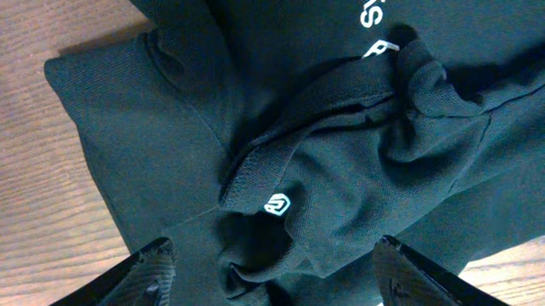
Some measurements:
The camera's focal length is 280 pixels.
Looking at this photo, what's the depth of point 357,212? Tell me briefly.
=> Maybe 141 millimetres.
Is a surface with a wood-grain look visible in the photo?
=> Yes, it is.
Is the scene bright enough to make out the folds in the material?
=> Yes, clearly bright enough.
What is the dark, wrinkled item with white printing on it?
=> It is a piece of dark fabric, possibly a garment.
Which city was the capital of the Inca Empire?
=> Cusco
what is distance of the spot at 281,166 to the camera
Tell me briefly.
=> Looks like 132 millimetres.
